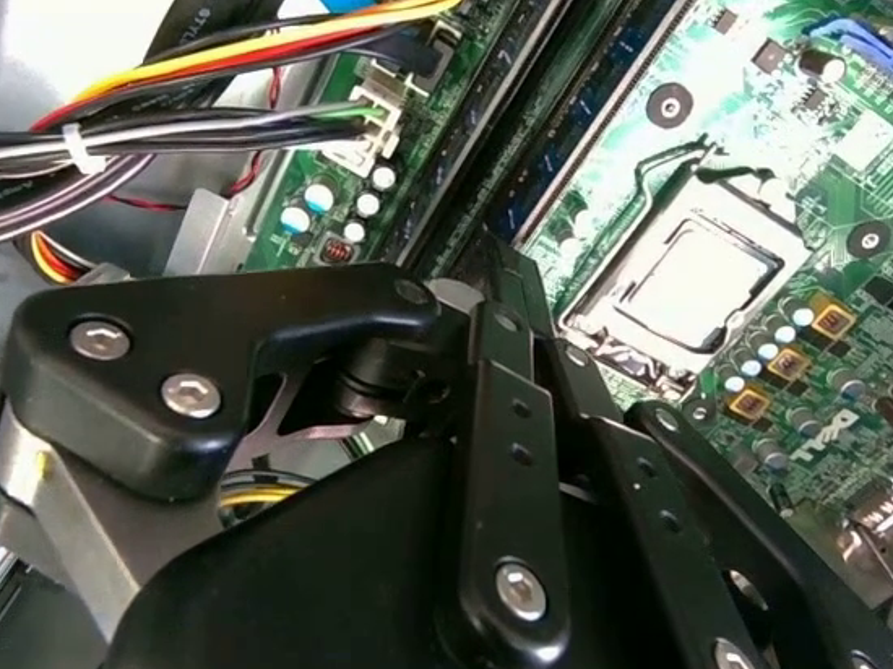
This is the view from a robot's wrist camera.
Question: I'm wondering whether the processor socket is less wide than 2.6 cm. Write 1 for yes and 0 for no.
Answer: 0

